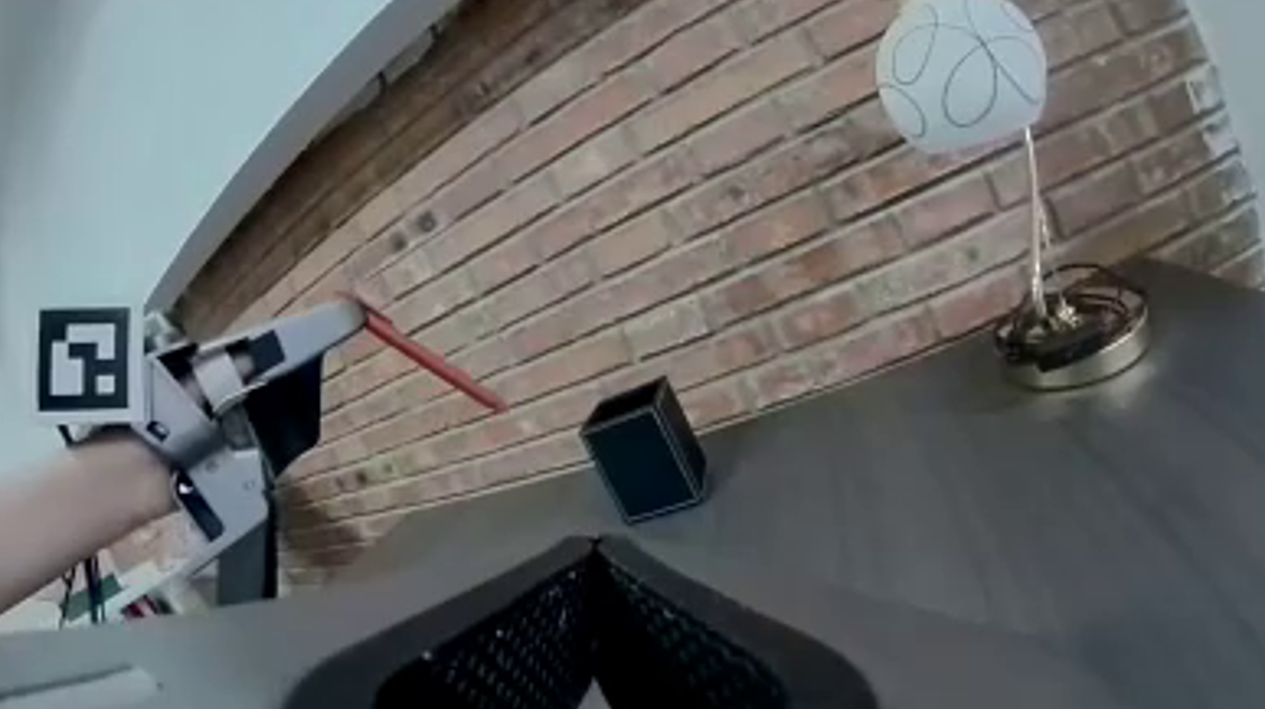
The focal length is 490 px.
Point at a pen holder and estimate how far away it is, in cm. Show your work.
Location: (645, 449)
Endpoints: (602, 476), (690, 432)
Apparent span = √((690 - 602)² + (476 - 432)²) = 98 px
Actual span ≈ 10.0 cm
Depth = focal length · actual span / apparent span = 490 · 10.0 / 98 = 50.0 cm
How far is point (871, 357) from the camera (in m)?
0.55
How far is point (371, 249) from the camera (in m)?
0.79
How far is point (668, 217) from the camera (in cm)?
60.5
